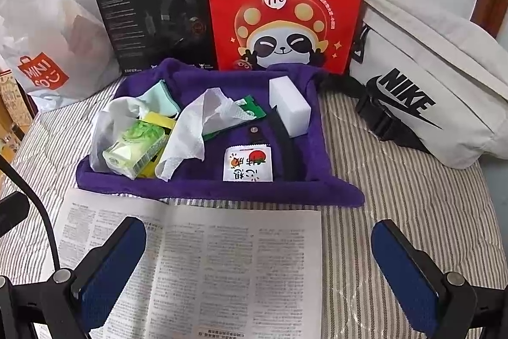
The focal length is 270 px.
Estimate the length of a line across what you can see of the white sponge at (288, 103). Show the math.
True size ~ 9.3 cm
Opposite edges: (272, 78), (306, 131)
Size in pixels = sqrt((306 - 272)**2 + (131 - 78)**2) = 63 px
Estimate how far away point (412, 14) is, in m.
0.294
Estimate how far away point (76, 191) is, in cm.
33.2
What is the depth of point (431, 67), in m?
0.301
